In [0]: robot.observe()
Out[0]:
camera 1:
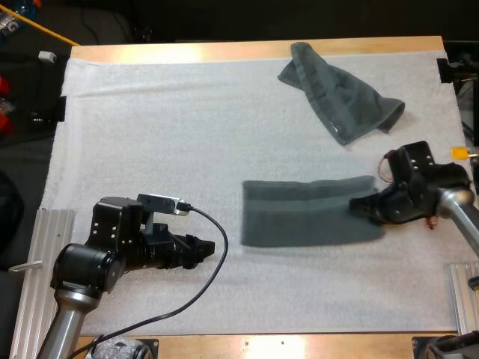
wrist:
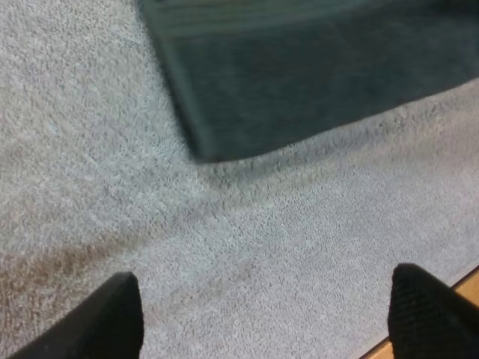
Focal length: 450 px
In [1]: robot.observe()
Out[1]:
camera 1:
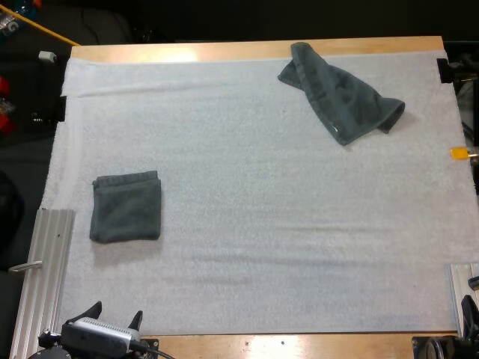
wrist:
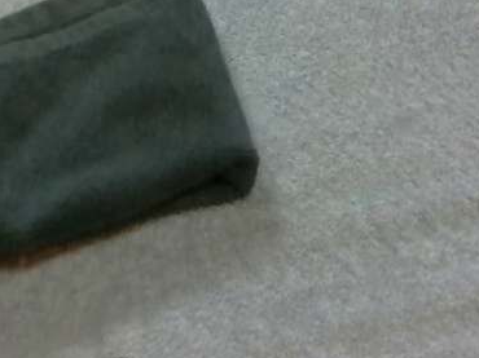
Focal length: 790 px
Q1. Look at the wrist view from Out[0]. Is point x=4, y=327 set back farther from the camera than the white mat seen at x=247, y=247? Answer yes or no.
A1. No

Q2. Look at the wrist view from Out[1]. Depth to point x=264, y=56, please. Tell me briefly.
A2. 0.436 m from the camera.

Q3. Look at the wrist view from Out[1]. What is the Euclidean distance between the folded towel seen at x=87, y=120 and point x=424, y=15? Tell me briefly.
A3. Best guess: 0.191 m.

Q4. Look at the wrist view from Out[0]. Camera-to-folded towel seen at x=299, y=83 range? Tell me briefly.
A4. 0.333 m.

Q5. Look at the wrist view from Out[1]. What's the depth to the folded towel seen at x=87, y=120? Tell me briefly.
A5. Depth: 0.402 m.

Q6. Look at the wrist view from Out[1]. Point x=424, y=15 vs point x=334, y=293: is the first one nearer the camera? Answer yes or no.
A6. No

